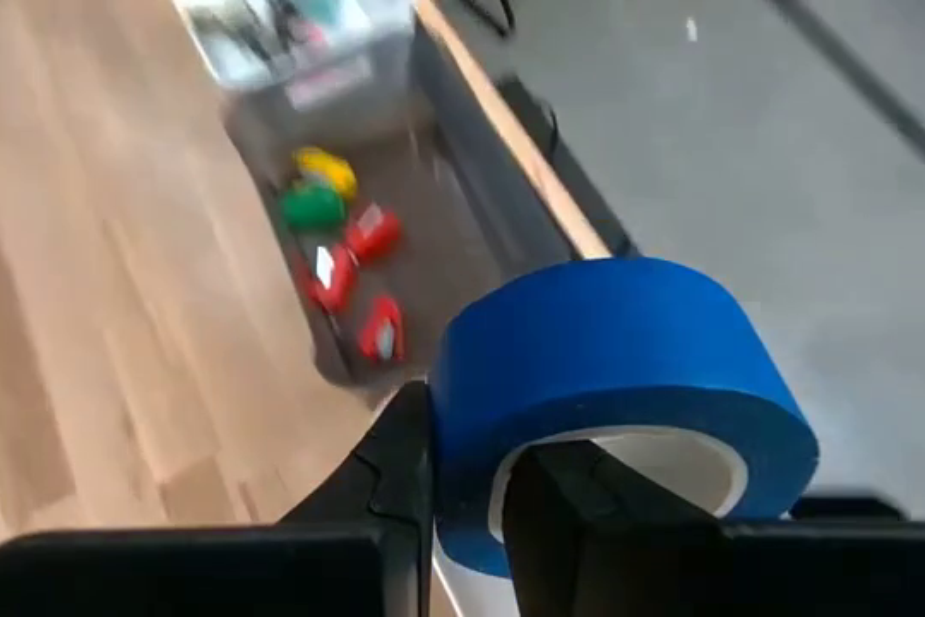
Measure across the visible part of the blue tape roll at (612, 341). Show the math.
Actual size: about 5.1 cm
Edges: (438, 440), (775, 367)
Size in pixels = sqrt((775 - 438)^2 + (440 - 367)^2) = 345 px
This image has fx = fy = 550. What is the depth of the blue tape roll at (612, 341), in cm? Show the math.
Depth = focal length * actual size / size in pixels = 550 * 5.1 / 345 = 8.1 cm
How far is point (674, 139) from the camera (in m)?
1.42
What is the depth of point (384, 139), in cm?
39.5
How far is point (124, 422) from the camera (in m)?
0.34
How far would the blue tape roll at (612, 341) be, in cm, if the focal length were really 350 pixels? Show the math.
Depth = focal length * actual size / size in pixels = 350 * 5.1 / 345 = 5.2 cm
